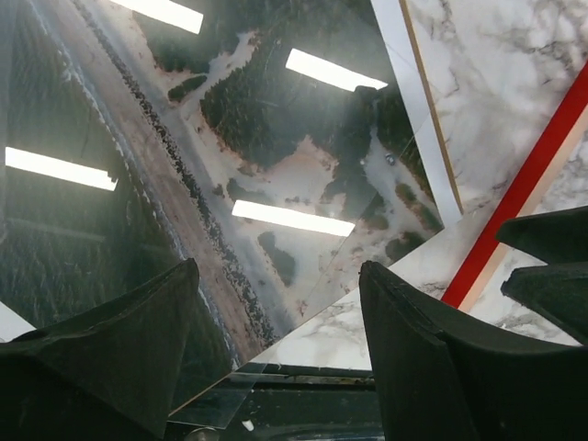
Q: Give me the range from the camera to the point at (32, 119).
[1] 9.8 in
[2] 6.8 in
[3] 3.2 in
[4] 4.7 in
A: 2
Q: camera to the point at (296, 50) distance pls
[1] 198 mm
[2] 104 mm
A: 1
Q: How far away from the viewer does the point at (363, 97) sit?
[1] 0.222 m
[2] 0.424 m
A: 1
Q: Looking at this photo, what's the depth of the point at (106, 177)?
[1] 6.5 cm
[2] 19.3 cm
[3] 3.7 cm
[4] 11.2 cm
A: 2
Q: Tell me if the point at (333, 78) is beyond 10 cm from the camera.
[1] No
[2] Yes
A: 2
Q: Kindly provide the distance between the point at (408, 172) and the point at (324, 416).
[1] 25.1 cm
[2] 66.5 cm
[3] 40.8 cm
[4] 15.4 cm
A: 1
